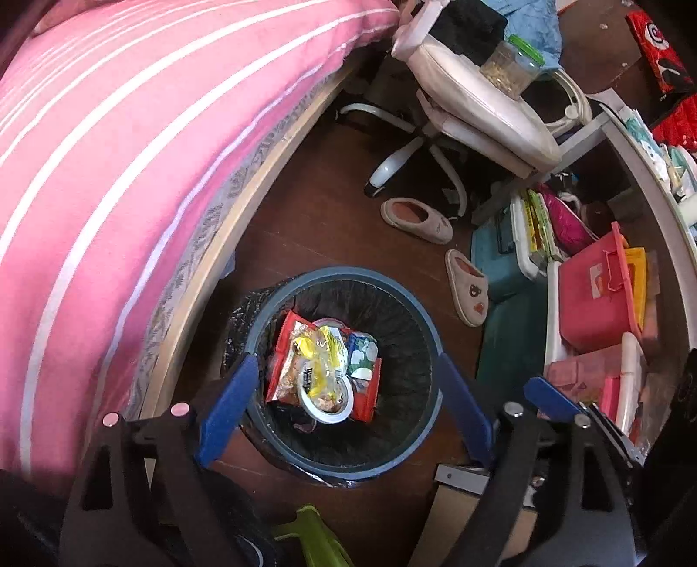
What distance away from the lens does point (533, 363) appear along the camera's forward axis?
0.528m

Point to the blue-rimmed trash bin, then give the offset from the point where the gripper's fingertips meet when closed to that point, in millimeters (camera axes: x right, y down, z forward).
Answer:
(429, 332), offset (119, 33, 235)

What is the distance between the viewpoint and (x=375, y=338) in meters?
0.462

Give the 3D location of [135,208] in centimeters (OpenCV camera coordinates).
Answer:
(-16.0, -5.7, 15.1)

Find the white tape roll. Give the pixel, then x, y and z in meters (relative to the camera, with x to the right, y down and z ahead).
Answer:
[327,399], at (-0.029, 0.173, 0.377)

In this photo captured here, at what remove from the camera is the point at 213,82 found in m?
0.186

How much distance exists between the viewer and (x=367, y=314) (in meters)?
0.435

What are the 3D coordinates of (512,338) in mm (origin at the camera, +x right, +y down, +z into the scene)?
(474, 153, 648)

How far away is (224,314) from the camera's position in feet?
1.798

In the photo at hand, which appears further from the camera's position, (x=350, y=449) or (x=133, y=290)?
(x=350, y=449)

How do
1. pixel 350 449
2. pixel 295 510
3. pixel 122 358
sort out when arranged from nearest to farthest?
1. pixel 122 358
2. pixel 350 449
3. pixel 295 510

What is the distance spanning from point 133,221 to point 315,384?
31.0cm

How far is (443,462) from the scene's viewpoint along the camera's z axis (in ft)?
2.023

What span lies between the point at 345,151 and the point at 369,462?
2.853 ft

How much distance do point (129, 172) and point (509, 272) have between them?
0.853 meters

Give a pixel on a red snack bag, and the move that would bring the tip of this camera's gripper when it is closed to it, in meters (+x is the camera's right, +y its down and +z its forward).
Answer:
[283, 349], offset (-0.086, 0.055, 0.226)

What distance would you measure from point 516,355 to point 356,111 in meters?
0.989

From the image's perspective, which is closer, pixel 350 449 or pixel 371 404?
pixel 350 449

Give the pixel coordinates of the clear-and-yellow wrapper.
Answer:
(320,353)

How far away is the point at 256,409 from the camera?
0.831 feet

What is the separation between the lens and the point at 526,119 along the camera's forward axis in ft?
1.544
